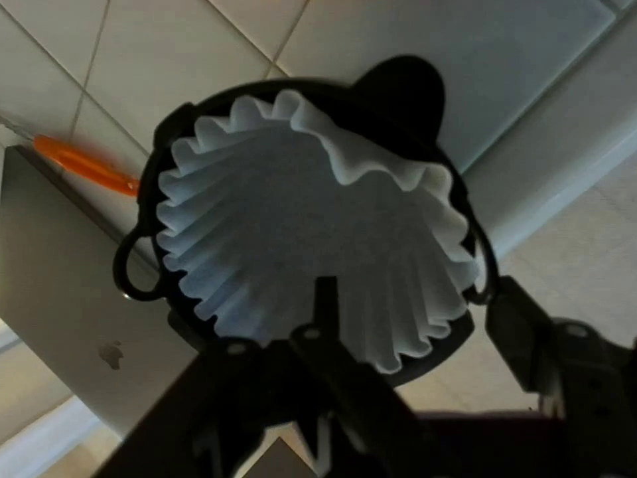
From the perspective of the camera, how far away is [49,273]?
414mm

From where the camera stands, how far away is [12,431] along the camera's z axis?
138.9 centimetres

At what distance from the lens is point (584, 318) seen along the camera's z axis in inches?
47.79

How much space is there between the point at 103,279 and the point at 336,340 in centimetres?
30.9

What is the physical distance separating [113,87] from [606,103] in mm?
282

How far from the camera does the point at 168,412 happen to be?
9.4cm

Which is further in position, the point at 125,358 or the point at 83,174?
the point at 125,358

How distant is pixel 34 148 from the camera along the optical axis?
0.383 m

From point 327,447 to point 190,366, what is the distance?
3.5cm

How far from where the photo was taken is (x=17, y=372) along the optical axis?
143.3 centimetres

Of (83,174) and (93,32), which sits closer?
(93,32)

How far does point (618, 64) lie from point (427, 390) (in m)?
1.489

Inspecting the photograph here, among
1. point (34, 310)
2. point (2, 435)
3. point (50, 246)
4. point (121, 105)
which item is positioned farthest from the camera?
point (2, 435)

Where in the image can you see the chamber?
(407, 100)

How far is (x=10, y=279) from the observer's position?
45.1 cm

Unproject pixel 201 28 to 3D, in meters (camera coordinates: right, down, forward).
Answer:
(-0.065, -0.117, 0.271)

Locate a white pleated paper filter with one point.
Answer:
(304, 199)

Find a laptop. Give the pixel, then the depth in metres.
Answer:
[77,299], 0.406 metres

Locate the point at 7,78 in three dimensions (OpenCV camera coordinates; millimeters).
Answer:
(-233, -120, 370)

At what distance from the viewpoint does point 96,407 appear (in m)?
0.451
